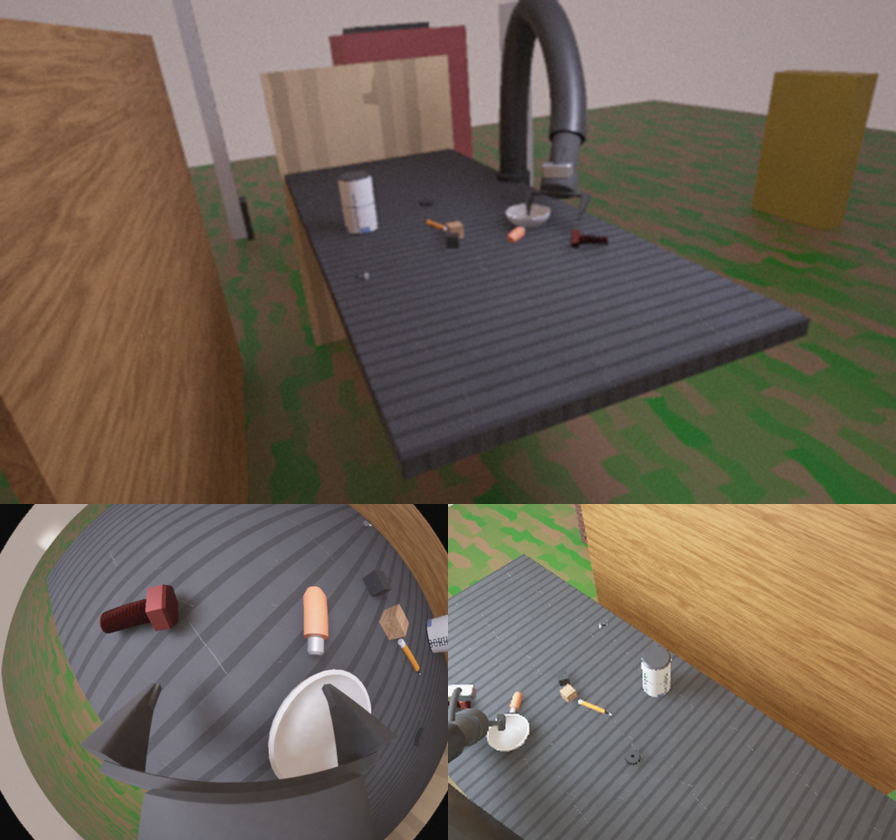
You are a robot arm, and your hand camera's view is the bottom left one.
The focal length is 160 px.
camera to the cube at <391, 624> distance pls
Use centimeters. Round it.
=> ~9 cm
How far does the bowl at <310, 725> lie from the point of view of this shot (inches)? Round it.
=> ~4 in
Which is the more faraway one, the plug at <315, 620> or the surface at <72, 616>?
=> the surface at <72, 616>
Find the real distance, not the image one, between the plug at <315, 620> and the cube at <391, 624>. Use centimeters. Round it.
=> ~12 cm
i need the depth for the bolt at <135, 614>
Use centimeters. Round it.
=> ~10 cm
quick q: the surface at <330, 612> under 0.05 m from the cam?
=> no
